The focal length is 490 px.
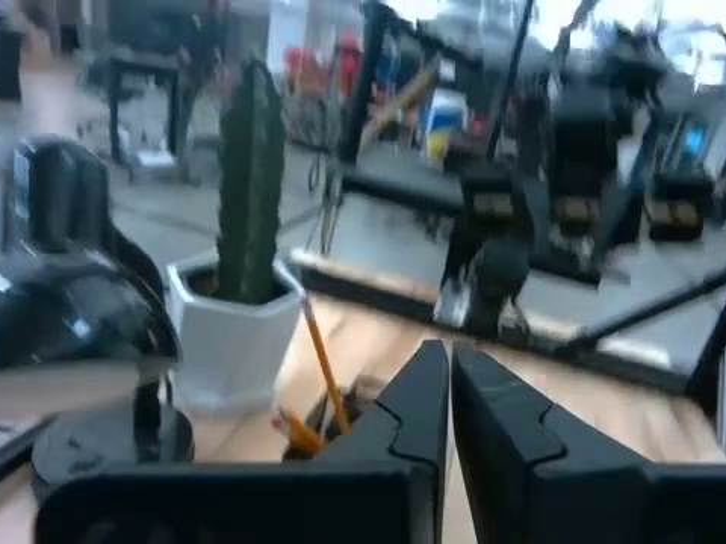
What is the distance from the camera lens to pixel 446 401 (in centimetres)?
7.7

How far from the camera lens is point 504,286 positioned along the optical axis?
78.7cm

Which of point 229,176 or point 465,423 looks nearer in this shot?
point 465,423

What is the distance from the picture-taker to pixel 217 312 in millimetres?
536

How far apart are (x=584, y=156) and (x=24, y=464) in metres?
0.56

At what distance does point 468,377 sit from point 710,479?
53mm

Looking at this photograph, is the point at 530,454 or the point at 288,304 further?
the point at 288,304

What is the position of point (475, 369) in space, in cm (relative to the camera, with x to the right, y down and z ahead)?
(2.1, 1.8, 8.7)

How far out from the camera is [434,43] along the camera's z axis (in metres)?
1.45

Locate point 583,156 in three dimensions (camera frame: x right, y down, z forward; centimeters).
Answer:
(16.6, -8.7, 35.6)

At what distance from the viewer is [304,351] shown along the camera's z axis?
730mm

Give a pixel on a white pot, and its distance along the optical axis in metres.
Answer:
(227,327), 0.544 metres

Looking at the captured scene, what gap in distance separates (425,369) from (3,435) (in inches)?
22.21

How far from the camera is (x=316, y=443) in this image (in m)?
0.38

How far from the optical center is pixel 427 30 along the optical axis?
1408 mm

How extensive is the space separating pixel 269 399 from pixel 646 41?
0.54m

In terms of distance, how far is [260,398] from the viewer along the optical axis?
2.017 ft

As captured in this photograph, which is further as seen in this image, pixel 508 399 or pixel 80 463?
pixel 80 463
